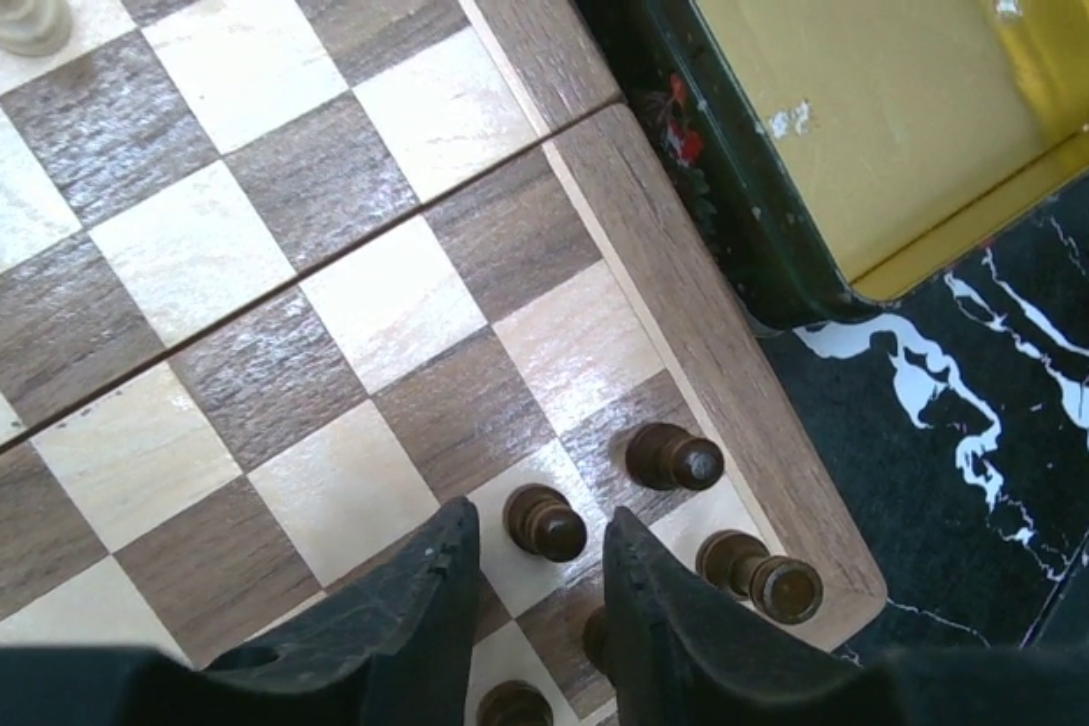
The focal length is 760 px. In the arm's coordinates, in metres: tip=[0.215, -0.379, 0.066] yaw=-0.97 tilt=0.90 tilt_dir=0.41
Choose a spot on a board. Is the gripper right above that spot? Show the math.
Board: at (678, 299)
Where the gripper would land: (532, 516)
Gap right in the picture: about 0.038 m
Gap up in the picture: about 0.048 m
Picture right, in the arm's axes = (cos(yaw), sin(yaw)) = (cos(-0.97), sin(-0.97)) = (0.565, -0.825)
Picture up, in the arm's axes = (-sin(yaw), cos(yaw)) = (0.825, 0.565)
Move = gap right * picture right + gap up * picture up = 0.038 * (0.565, -0.825) + 0.048 * (0.825, 0.565) = (0.061, -0.004) m
New position = tip + move = (0.215, -0.379) + (0.061, -0.004) = (0.276, -0.383) m
Length of the move = sqrt(0.061^2 + (-0.004)^2) = 0.061 m
Lined up (within 0.02 m)? 0.061 >= 0.02, so no
